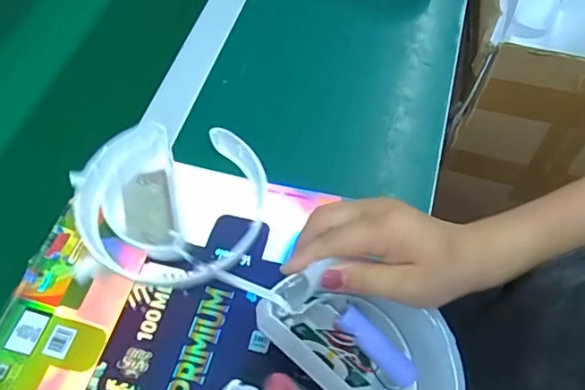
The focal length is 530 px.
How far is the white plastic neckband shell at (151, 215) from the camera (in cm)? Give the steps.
Edge pixels: (71, 201), (266, 201)
Real size ≈ 16.7 cm
Size in pixels = 266 - 71 = 195 px
Distance = focal length * real size / size in pixels = 530 * 16.7 / 195 = 45.4 cm
